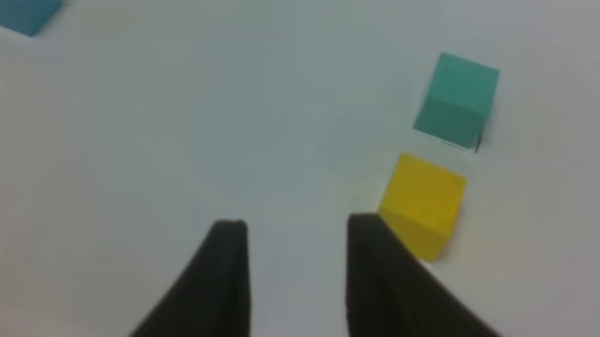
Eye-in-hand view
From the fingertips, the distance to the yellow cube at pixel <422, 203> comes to 26 cm.
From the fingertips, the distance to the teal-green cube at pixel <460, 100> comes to 31 cm.
